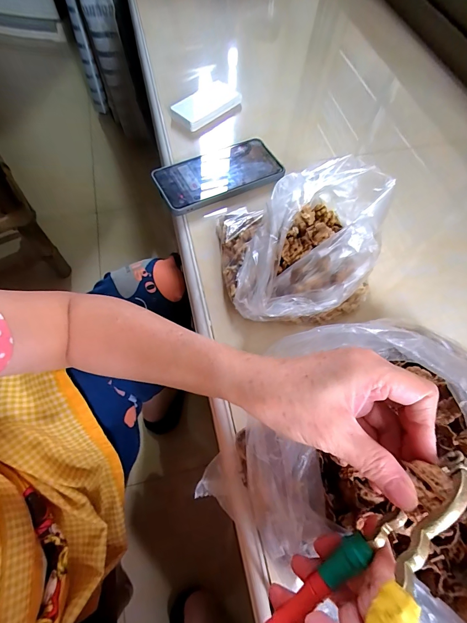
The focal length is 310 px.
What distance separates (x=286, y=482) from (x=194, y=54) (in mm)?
1033

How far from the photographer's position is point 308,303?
0.934ft

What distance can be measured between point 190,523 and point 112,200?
3.471 feet

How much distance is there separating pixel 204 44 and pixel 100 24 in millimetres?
252

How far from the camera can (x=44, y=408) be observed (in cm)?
34.6

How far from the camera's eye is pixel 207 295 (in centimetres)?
33.8

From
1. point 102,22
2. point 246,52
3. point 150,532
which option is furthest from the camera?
point 246,52

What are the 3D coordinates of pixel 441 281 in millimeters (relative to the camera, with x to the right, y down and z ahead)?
(245, -35, 365)

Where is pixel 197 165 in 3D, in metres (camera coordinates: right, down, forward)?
(-0.046, -0.189, 0.404)

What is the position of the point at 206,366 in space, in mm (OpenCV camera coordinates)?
(-20, 39, 223)

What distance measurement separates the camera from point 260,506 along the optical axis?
22.1cm

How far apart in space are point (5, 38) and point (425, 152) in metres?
1.554

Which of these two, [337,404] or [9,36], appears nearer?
[337,404]

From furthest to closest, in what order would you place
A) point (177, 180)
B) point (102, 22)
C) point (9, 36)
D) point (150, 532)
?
1. point (9, 36)
2. point (102, 22)
3. point (150, 532)
4. point (177, 180)

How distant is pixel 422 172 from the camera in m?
0.439

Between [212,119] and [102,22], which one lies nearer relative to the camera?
[212,119]

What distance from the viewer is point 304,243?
319 millimetres

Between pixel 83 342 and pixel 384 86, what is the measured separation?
0.986m

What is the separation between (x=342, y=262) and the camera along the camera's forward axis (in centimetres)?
29.7

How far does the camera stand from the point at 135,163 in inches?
41.98

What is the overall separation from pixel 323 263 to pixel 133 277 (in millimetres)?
219

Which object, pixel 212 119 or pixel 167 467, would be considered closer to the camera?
pixel 212 119

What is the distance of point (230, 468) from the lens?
0.261 metres
